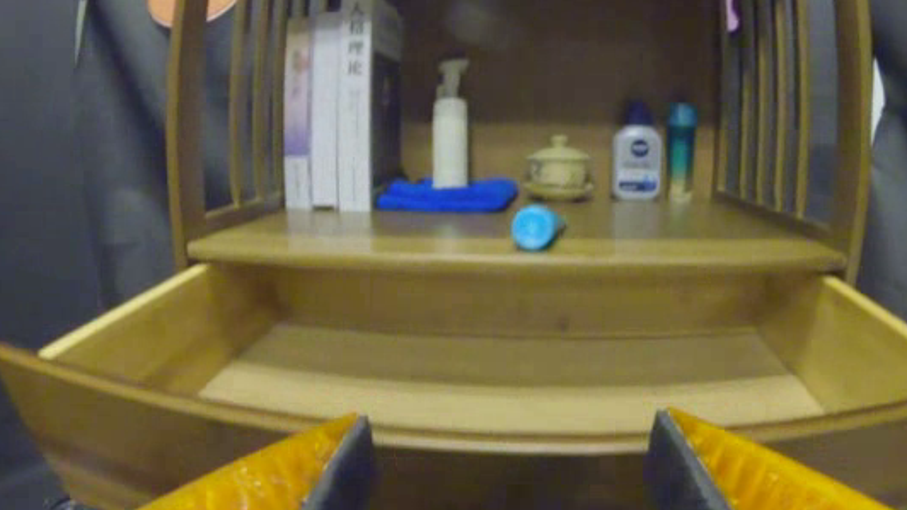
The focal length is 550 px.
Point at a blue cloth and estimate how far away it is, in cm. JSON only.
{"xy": [486, 195], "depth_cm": 59.2}
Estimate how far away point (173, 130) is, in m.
0.376
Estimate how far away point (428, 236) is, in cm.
46.1
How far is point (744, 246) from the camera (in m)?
0.430
